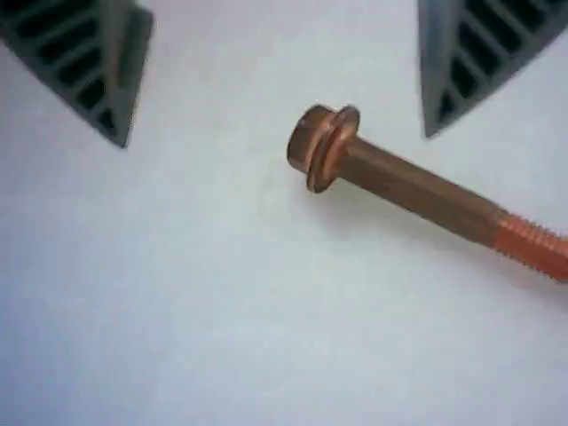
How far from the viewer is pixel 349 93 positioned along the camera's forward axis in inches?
7.70

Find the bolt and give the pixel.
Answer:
(408, 192)

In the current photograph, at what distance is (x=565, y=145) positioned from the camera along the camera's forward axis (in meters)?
0.21
